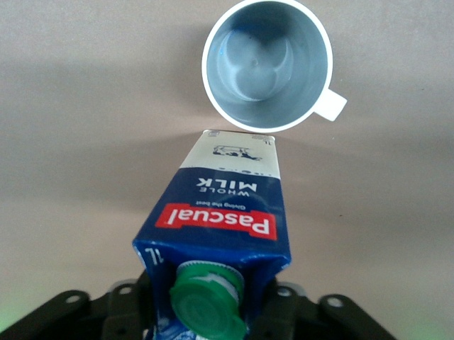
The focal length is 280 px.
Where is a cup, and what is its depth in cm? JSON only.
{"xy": [266, 64], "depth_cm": 25.9}
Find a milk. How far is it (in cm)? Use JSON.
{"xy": [223, 219], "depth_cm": 13.0}
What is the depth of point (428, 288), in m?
0.380
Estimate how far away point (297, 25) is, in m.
0.192
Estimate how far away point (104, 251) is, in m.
0.357
